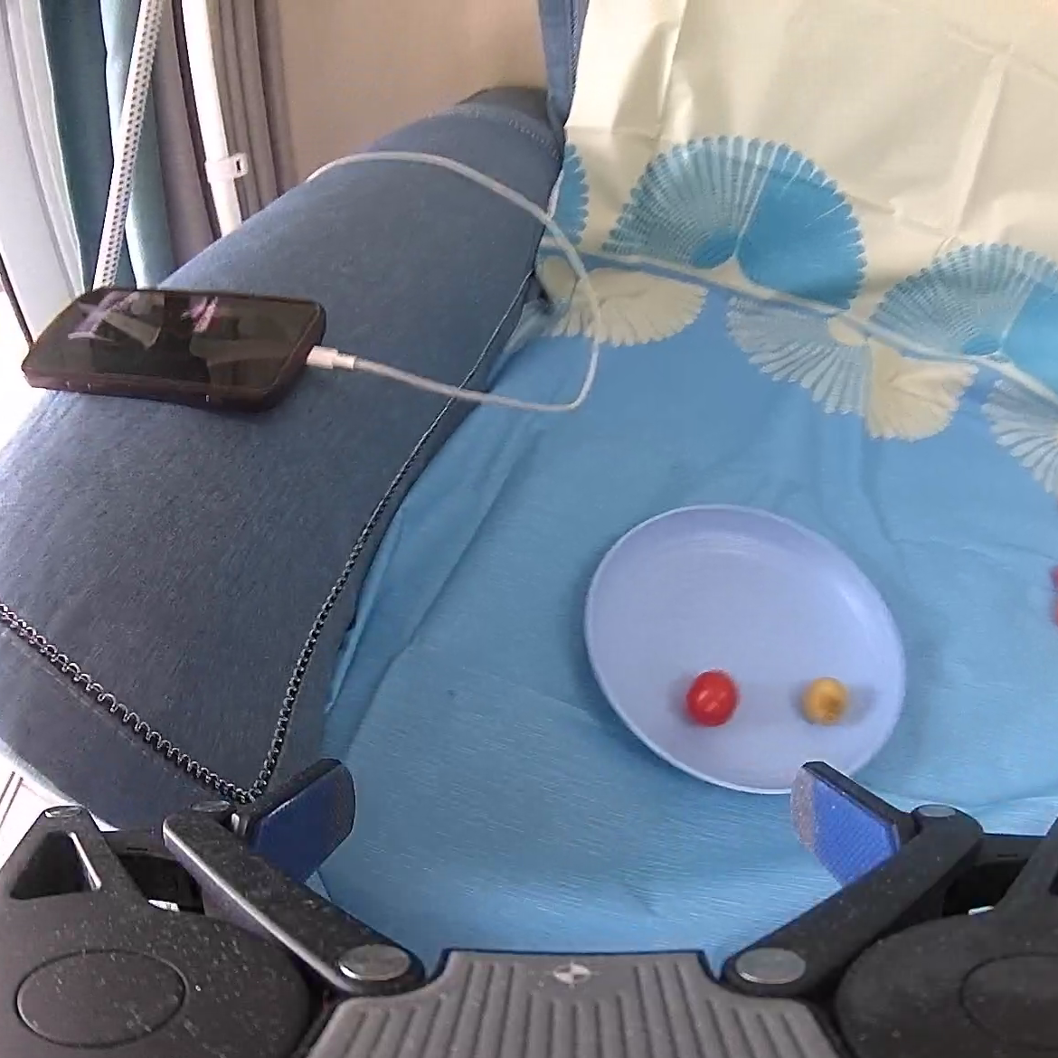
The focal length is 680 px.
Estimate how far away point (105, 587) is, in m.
0.21
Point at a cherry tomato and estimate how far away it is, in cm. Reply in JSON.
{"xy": [713, 695], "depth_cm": 35.3}
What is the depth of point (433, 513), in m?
0.43
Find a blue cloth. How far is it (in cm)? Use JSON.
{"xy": [517, 818], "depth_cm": 32.3}
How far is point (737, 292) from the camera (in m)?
0.61
